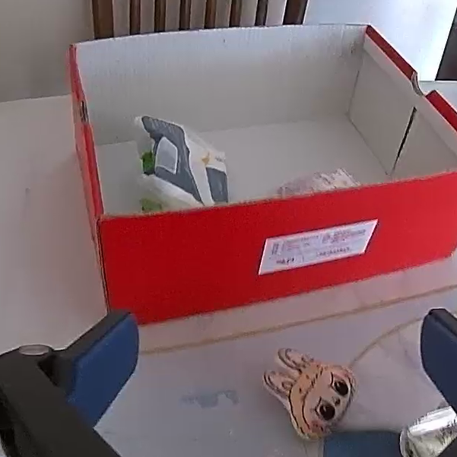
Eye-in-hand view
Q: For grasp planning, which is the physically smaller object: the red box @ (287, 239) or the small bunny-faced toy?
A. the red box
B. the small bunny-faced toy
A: B
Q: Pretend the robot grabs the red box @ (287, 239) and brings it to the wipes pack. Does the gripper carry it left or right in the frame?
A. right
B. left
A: B
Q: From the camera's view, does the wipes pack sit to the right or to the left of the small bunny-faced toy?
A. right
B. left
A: B
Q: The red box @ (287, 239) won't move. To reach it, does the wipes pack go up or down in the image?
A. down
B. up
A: A
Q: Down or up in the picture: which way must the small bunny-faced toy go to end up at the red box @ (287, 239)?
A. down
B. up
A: B
